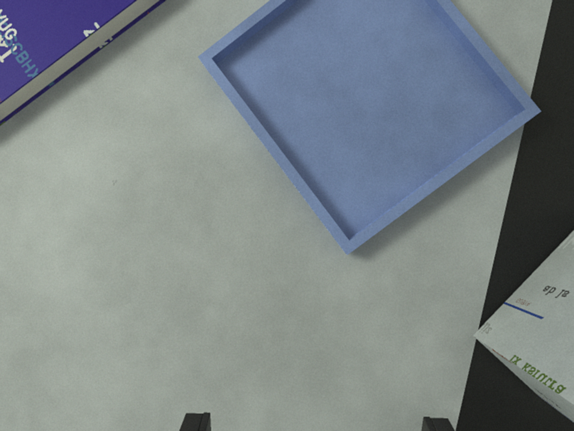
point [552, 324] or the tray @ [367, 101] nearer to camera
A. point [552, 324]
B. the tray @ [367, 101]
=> A. point [552, 324]
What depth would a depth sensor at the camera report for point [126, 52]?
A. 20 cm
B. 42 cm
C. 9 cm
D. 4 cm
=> A. 20 cm
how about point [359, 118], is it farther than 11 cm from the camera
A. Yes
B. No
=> A. Yes
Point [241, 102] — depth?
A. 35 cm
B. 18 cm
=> B. 18 cm
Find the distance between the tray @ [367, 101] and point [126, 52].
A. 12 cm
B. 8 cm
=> A. 12 cm
